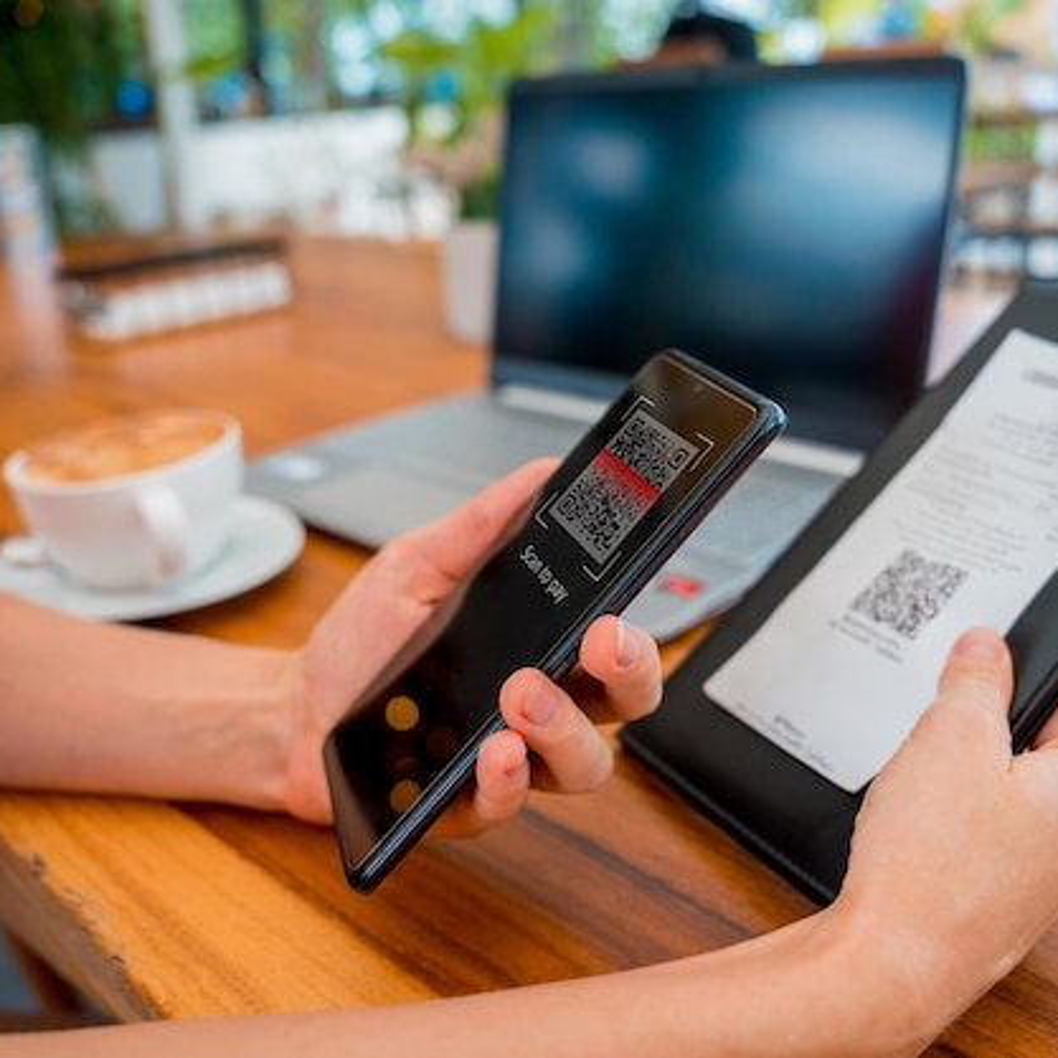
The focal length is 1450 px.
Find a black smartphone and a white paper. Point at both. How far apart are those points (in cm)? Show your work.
Black smartphone: pixel (539, 600), depth ≈ 38.7 cm
White paper: pixel (945, 554), depth ≈ 42.6 cm
Gap across the image ≈ 11.8 cm
Depth gap = 42.6 − 38.7 = 3.9 cm
Distance = √(gap across the image² + depth gap²) = √(11.8² + 3.9²) = 12.4 cm
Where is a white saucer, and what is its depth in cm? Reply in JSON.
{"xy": [201, 589], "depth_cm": 57.5}
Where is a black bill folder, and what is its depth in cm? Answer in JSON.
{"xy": [922, 589], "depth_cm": 42.5}
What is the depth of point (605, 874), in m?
0.409
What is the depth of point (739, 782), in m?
0.420
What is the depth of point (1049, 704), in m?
0.374
